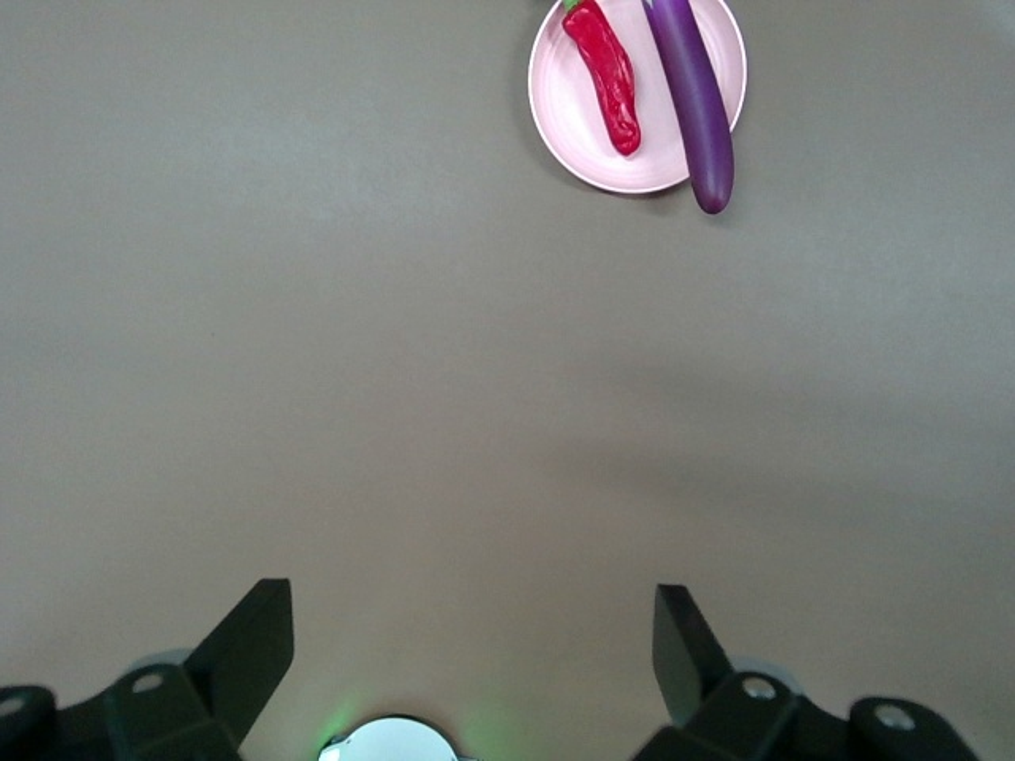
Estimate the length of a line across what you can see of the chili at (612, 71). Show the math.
Real size ≈ 3.5 cm
Edge pixels: (593, 79), (630, 64)
Size in the image = √((630 - 593)² + (79 - 64)²) = 40 px
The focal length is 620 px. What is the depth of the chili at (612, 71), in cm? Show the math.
Distance from the camera = focal length × real size / size in the image = 620 × 3.5 / 40 = 54.2 cm
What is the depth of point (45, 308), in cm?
63.3
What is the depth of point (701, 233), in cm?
60.9
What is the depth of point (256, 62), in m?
0.585
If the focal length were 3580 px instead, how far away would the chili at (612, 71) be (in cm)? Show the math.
Distance from the camera = focal length × real size / size in the image = 3580 × 3.5 / 40 = 313.2 cm
